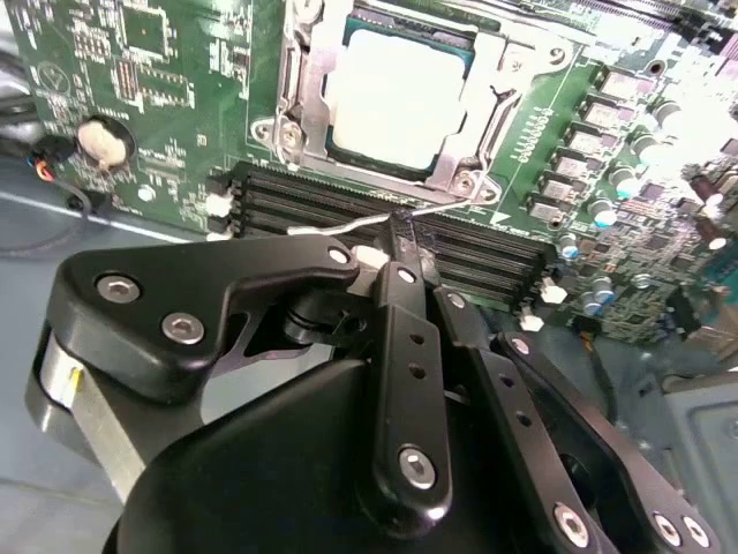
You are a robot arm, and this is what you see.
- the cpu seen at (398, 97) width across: 4.6 cm
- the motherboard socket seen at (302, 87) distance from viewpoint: 16.1 cm
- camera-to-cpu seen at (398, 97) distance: 15.7 cm
